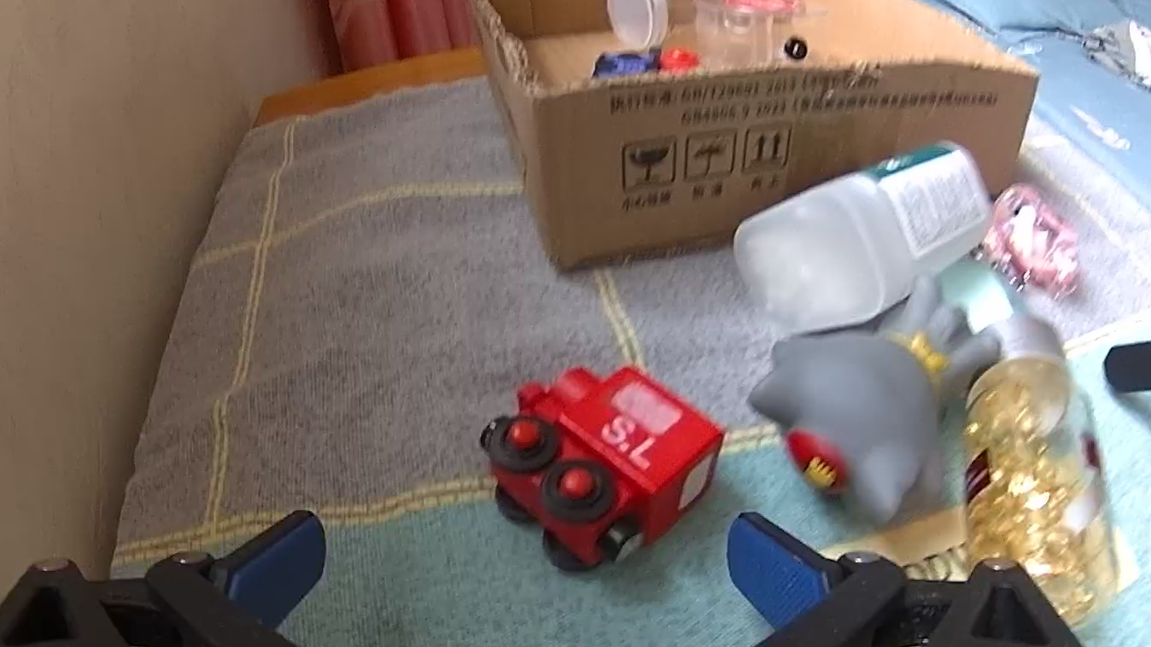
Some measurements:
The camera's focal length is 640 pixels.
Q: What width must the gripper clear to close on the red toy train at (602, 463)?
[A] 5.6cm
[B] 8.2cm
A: [A]
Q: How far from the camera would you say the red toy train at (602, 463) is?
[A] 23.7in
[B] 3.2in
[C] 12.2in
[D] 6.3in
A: [D]
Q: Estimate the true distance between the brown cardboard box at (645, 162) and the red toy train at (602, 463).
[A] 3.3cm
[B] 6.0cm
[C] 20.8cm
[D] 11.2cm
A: [D]
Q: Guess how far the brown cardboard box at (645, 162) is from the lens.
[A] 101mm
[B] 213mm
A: [B]
